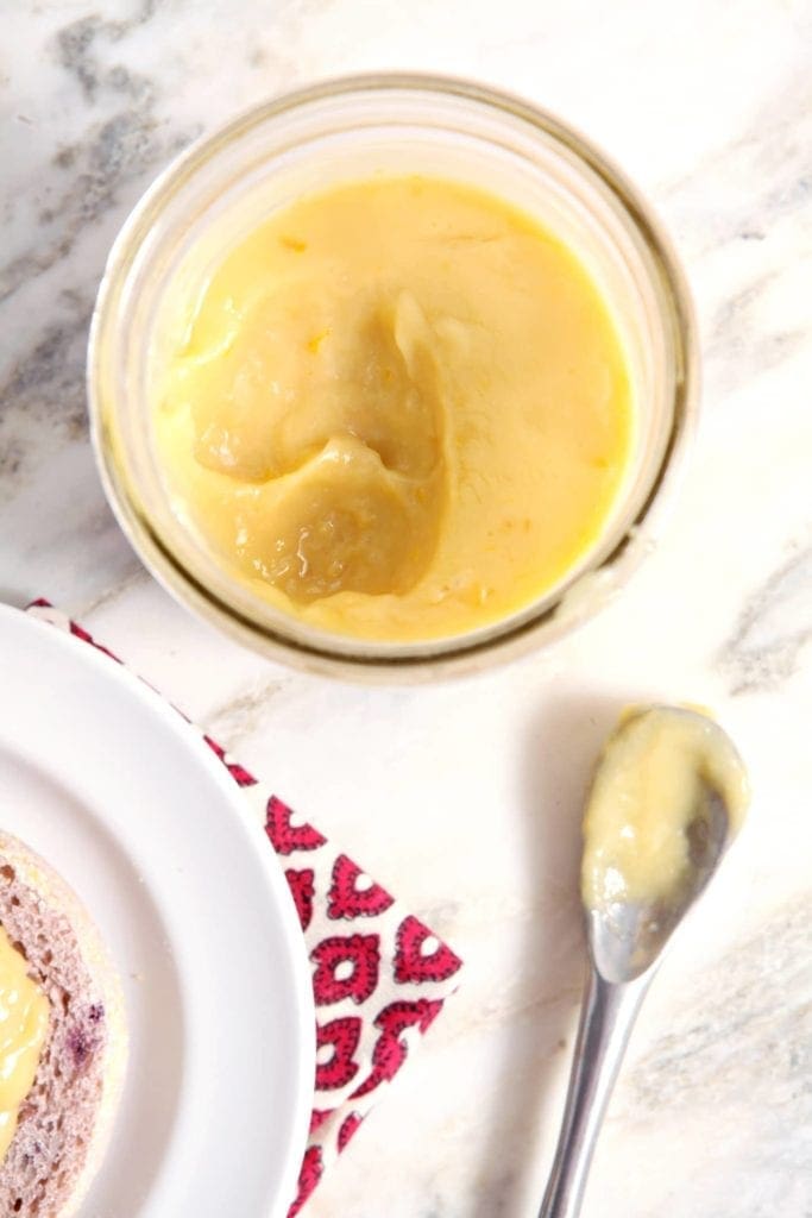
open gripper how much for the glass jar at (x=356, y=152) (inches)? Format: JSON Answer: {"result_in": 3.4}
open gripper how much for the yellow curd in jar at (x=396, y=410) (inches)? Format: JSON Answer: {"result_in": 2.7}
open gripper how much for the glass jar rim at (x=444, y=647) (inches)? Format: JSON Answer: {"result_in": 3.4}
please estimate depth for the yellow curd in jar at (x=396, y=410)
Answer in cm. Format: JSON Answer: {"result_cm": 33.0}
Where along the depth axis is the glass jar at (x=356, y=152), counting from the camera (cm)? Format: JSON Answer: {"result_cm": 34.0}
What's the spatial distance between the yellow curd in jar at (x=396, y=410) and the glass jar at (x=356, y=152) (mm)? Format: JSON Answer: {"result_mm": 41}
